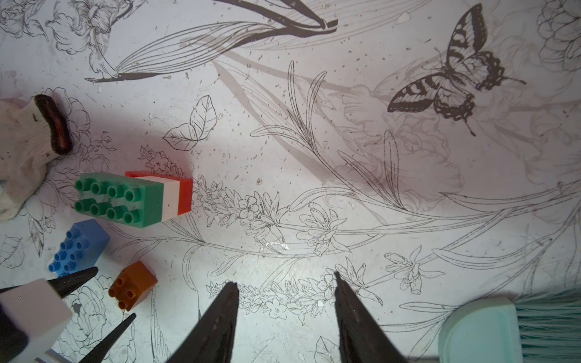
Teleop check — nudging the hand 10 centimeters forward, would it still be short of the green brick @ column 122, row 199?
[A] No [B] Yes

[A] No

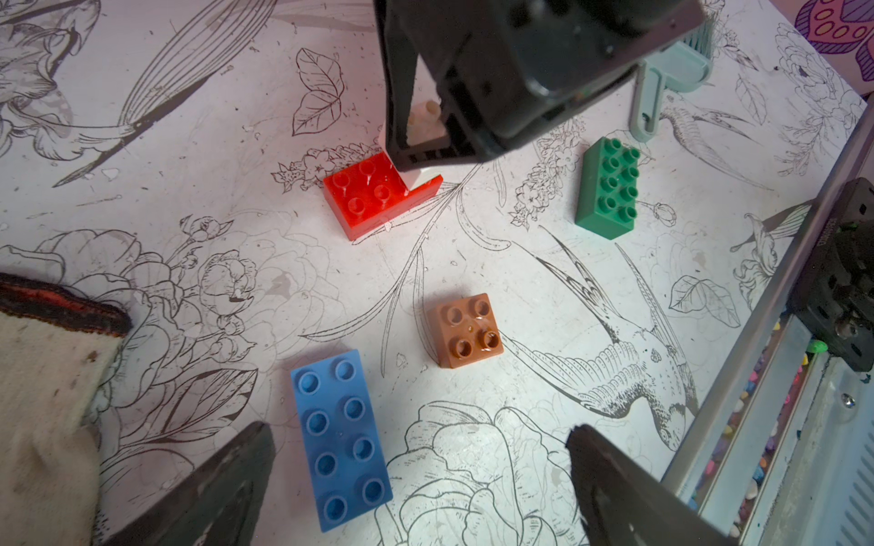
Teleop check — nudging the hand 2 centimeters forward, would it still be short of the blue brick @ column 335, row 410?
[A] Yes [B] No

[A] Yes

